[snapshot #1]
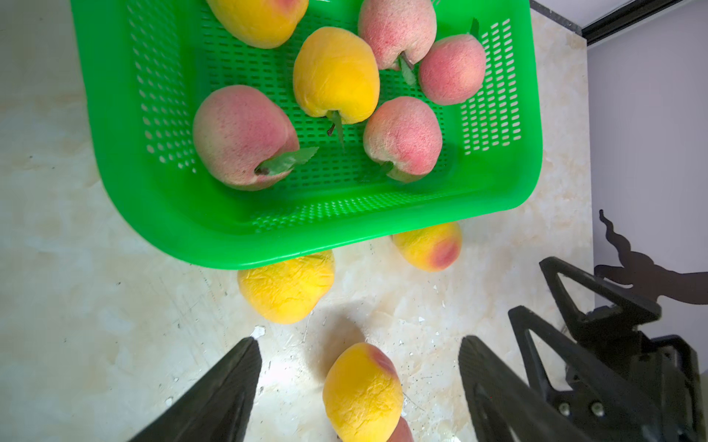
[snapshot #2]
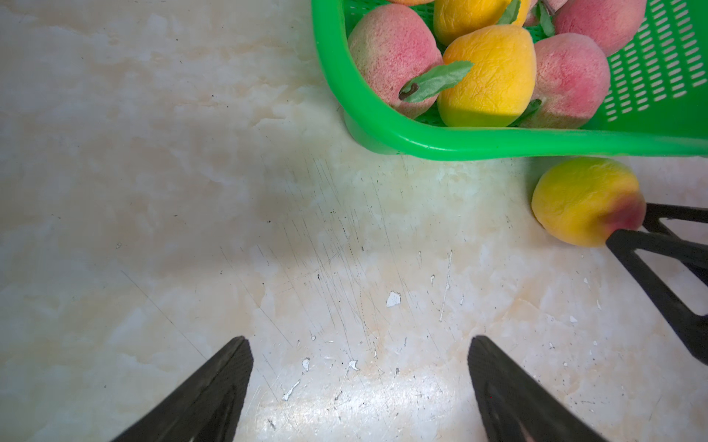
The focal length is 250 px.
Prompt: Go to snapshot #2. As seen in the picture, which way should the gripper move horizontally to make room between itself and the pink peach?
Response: left

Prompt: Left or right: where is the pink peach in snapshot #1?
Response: left

